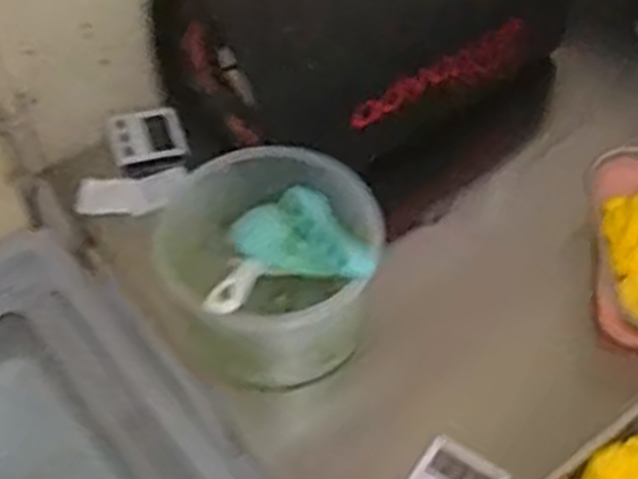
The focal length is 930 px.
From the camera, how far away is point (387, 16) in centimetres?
90.3

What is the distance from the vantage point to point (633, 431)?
73.4 cm

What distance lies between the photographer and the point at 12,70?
897 mm

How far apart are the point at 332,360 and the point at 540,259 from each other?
91.6cm

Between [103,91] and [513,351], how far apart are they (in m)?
0.978

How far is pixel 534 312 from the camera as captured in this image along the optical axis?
1658 mm

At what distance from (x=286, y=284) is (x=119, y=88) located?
314 mm

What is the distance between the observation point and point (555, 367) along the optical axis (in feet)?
5.447

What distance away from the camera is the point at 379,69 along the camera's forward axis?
92.4 cm

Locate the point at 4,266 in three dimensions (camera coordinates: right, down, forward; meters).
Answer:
(-0.267, 0.024, 0.861)

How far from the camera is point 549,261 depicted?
1.644 m

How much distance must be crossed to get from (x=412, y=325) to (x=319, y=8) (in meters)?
0.936

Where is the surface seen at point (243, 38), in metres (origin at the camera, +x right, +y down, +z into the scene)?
(-0.064, -0.178, 0.851)

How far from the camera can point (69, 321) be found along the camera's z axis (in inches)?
34.02

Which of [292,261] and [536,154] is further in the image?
[536,154]

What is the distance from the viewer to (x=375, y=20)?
2.956 ft

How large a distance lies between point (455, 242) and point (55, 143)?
872 mm

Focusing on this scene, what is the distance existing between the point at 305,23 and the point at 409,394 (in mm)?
997

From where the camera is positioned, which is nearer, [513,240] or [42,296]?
[42,296]

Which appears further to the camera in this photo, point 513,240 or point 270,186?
point 513,240

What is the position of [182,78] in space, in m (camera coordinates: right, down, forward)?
(-0.122, -0.148, 0.897)
